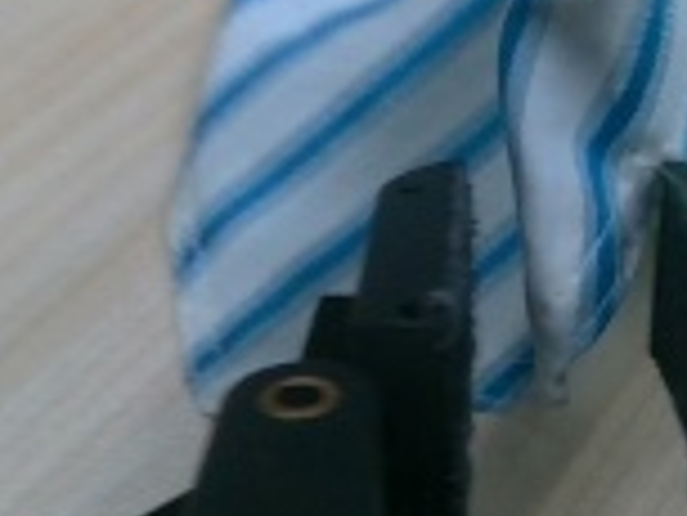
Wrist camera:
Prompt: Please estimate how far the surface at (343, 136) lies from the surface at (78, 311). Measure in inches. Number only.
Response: 1.7

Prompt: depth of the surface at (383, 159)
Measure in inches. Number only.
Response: 5.4

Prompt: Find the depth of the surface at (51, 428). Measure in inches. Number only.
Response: 5.4

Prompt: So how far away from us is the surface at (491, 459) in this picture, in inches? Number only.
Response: 5.0

